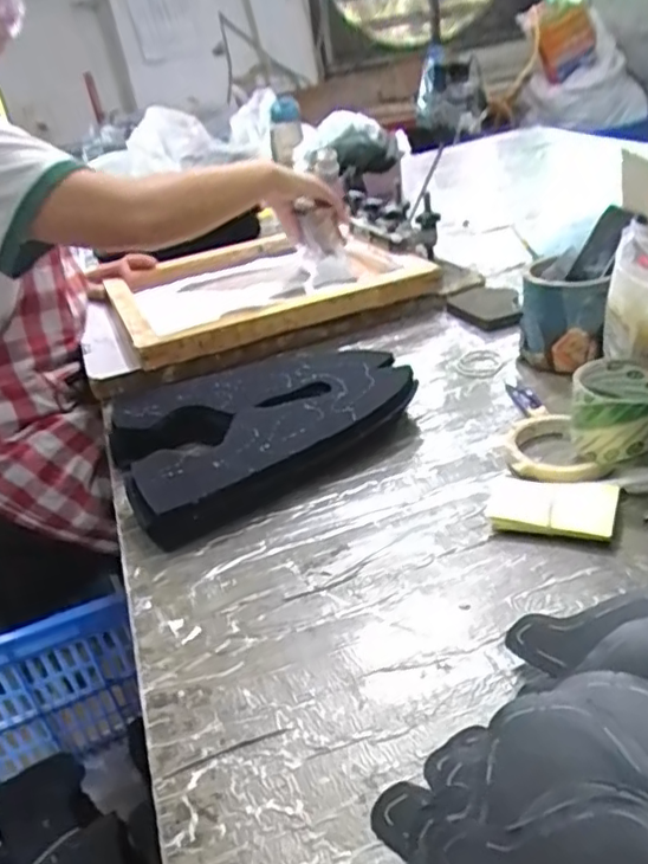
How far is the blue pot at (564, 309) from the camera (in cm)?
76.1
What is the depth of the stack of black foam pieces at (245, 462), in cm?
72.3
